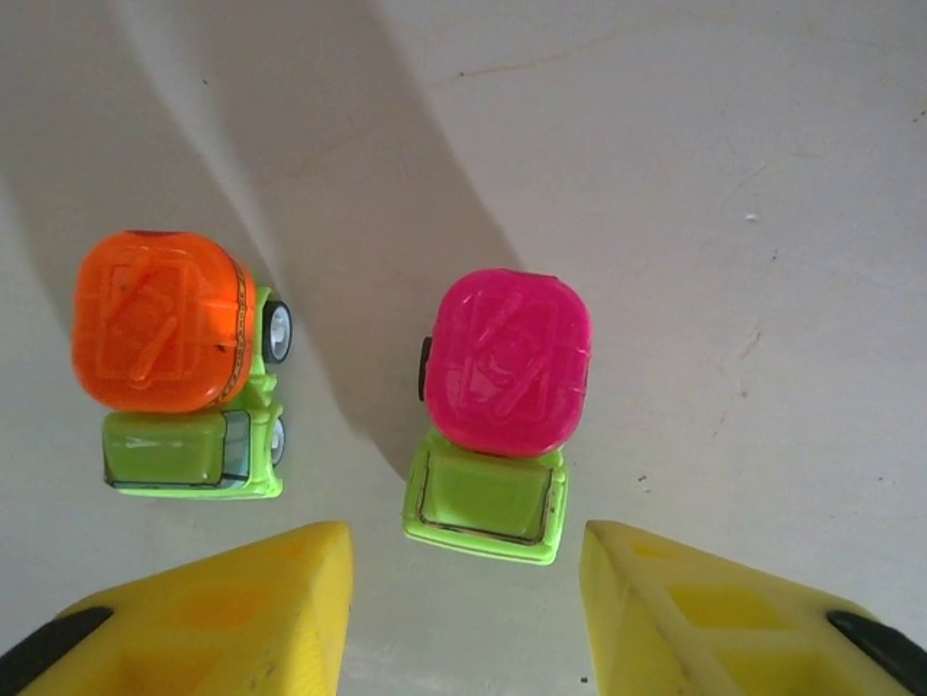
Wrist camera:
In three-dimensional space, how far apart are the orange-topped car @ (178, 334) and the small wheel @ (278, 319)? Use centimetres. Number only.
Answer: 2.9
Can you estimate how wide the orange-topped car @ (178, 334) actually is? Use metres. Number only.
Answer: 0.031
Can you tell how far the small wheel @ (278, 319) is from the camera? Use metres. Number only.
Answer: 0.114
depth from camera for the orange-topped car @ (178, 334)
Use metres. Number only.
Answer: 0.087
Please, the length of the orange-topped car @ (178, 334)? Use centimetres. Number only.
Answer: 4.5
